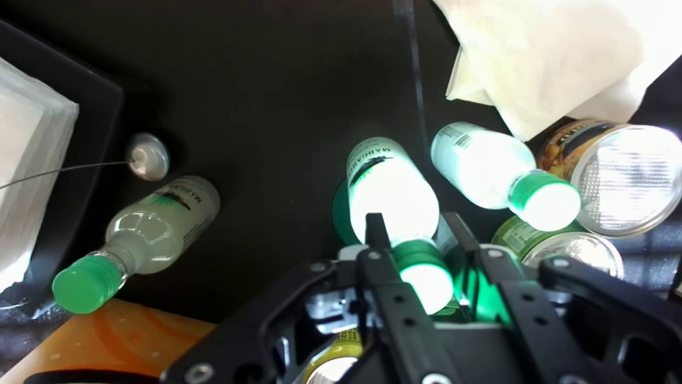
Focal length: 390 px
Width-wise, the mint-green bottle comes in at 44 millimeters.
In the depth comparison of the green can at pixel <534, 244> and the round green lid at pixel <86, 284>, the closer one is the round green lid.
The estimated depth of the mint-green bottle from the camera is 254 millimeters.
